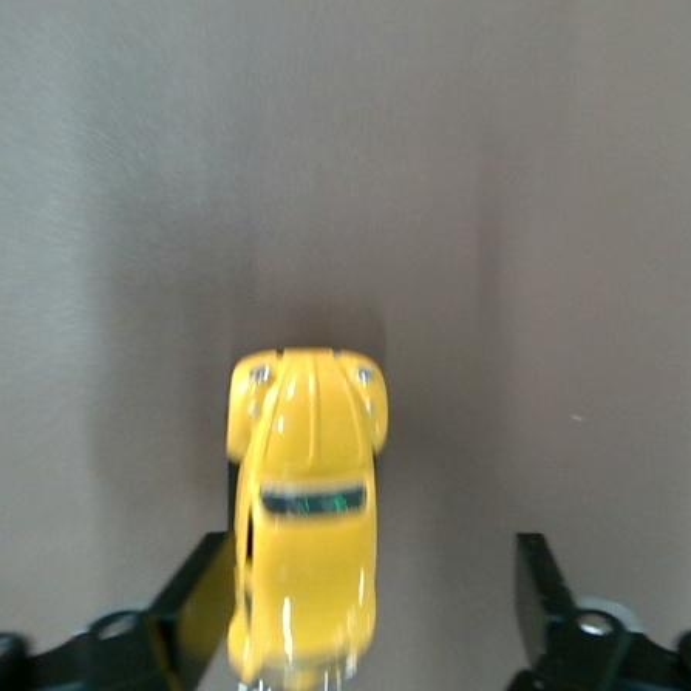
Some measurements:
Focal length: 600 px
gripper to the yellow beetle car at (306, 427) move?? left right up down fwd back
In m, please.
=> left by 0.016 meters, up by 0.038 meters, back by 0.010 meters
